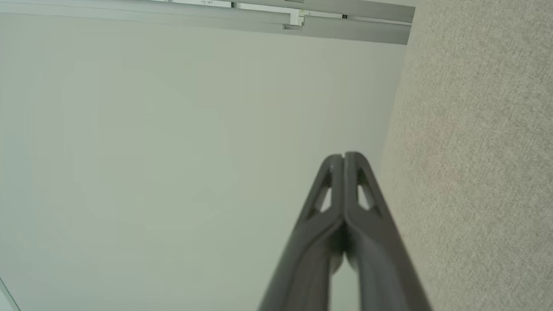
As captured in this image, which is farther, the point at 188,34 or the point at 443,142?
the point at 188,34

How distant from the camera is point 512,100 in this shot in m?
0.185

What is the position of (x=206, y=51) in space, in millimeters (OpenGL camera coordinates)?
(-124, 188, -667)

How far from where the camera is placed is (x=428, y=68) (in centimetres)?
30.7

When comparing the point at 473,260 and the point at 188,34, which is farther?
the point at 188,34

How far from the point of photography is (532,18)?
17.1 centimetres

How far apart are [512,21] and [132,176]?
765 mm

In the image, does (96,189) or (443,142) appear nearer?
(443,142)

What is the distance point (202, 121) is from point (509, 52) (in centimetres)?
61.9

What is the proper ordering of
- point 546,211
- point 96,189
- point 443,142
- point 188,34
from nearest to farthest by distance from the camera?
point 546,211 < point 443,142 < point 188,34 < point 96,189

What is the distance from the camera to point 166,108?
72.0 cm

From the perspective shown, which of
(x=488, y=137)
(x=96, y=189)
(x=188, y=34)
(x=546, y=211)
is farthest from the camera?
(x=96, y=189)

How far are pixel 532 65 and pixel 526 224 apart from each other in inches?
3.29

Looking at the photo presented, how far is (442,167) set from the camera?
268 mm

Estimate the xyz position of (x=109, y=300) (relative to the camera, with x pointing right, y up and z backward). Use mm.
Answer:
(-437, -381, -1046)

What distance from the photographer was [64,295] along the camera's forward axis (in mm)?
1042

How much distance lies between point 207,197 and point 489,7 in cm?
72.1

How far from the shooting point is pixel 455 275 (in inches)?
9.53

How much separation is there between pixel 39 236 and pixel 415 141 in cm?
90.7

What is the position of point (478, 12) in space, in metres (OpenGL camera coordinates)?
(0.137, 0.098, -0.224)

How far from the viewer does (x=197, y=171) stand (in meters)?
0.806

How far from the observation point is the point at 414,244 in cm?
31.9

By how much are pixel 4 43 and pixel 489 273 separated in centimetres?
77.9
